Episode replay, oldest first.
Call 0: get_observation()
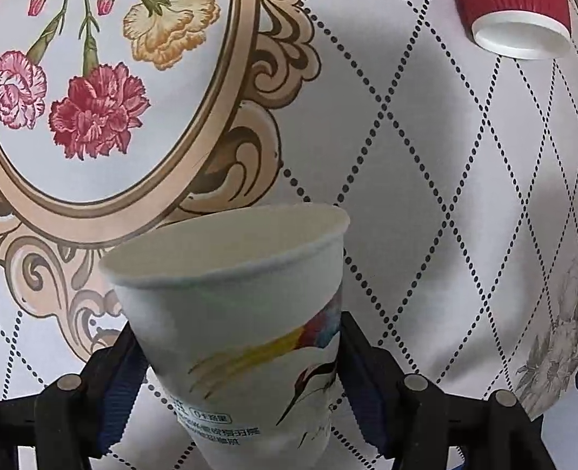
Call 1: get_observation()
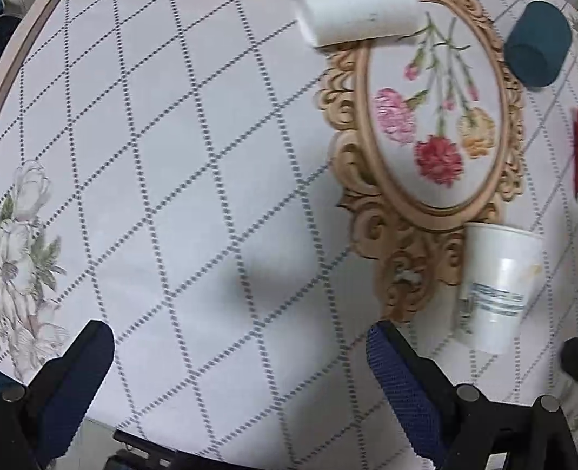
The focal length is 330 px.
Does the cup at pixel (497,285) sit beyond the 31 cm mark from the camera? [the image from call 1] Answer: No
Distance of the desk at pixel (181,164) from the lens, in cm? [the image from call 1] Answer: Somewhere near 23.4 cm.
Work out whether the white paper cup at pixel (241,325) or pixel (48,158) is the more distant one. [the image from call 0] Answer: Pixel (48,158) is more distant.
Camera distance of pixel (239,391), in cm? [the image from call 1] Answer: Close to 22.8 cm.
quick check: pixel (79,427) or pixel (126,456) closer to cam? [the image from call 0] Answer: Going with pixel (79,427).
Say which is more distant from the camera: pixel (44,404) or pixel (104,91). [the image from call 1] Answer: Looks like pixel (104,91).
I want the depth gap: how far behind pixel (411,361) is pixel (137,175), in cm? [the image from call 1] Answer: Pixel (137,175) is 14.2 cm farther back.
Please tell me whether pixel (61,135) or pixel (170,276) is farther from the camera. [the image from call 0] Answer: The farther one is pixel (61,135).
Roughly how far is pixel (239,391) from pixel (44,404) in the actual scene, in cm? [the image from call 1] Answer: I get 19.0 cm.
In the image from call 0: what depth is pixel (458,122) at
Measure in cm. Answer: 15.2 cm or so.
